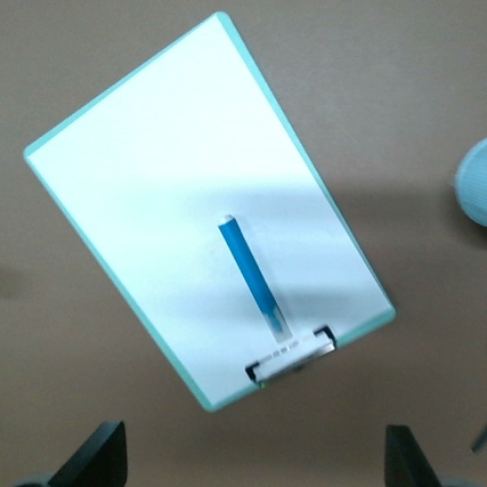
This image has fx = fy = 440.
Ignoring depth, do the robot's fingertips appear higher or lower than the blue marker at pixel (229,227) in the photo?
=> lower
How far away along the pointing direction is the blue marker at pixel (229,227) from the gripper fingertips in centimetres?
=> roughly 24.1cm
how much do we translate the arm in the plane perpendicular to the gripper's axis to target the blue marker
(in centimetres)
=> 4.0cm left, 7.5cm up
